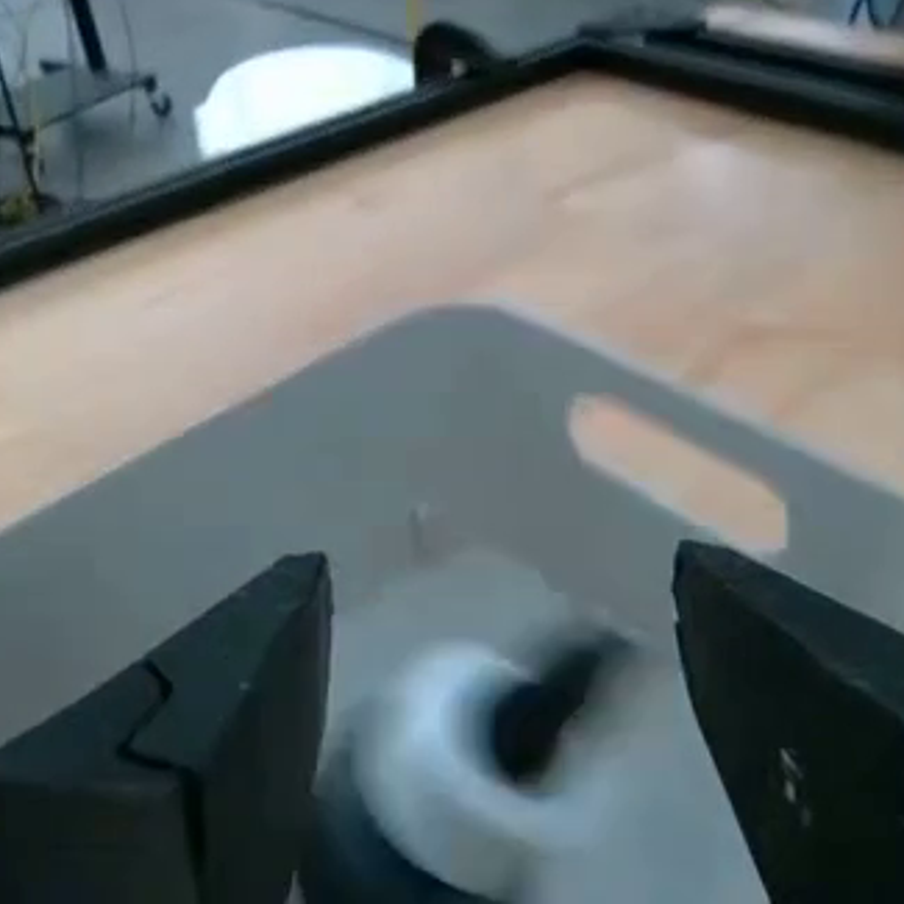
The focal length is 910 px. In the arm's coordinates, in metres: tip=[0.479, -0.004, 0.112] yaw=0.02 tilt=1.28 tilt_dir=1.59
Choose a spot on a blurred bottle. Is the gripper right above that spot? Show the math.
Blurred bottle: pixel (463, 721)
Going straight down, the gripper lands at: (478, 854)
Error right in the picture ≈ -0.002 m
Error up in the picture ≈ 0.020 m
Picture right, in the arm's axes = (cos(yaw), sin(yaw)) = (cos(0.02), sin(0.02)) = (1.000, 0.020)
Picture up, in the arm's axes = (-sin(yaw), cos(yaw)) = (-0.020, 1.000)
Move = error right · picture right + error up · picture up = -0.002 · (1.000, 0.020) + 0.020 · (-0.020, 1.000) = (-0.002, 0.020) m
Goal = tip + move = (0.479, -0.004) + (-0.002, 0.020) = (0.477, 0.016) m
Length of the move = √((-0.002)² + 0.020²) = 0.02010 m
Lined up (within 0.02 m)? 0.02010 ≥ 0.02, so no
